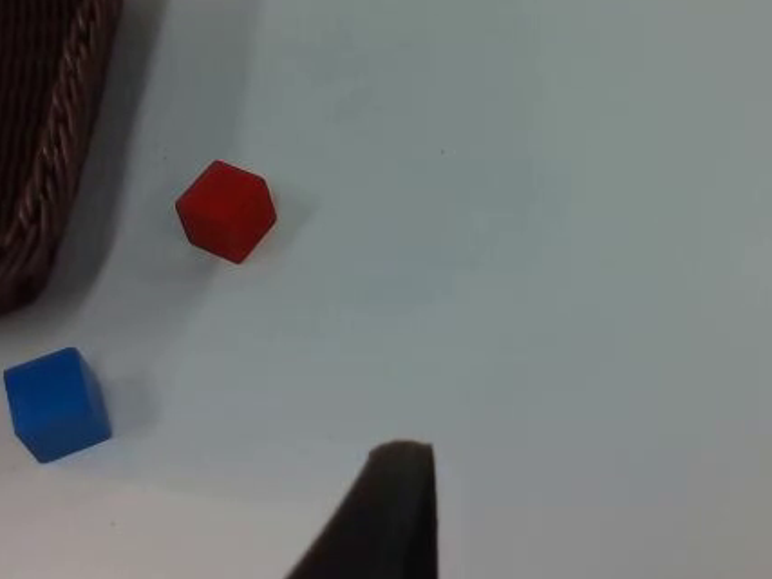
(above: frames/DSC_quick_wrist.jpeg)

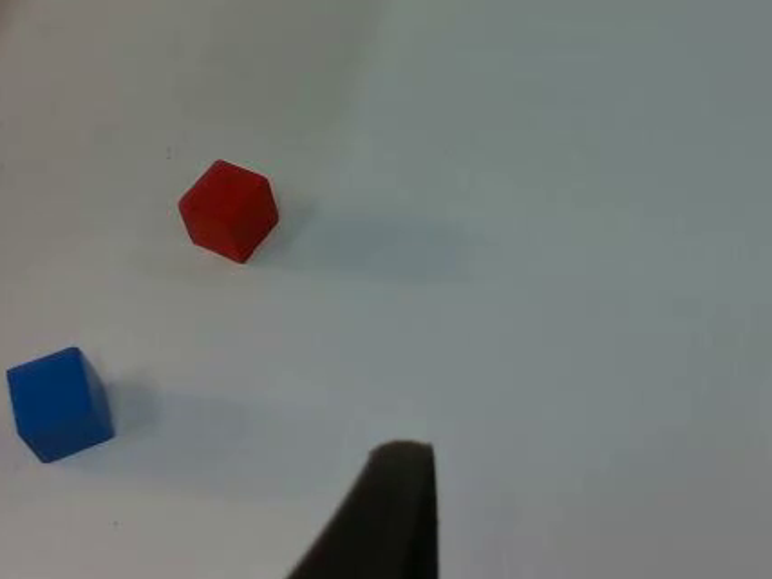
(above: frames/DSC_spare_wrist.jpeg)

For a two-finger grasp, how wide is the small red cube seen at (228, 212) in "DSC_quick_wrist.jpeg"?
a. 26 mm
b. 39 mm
b.
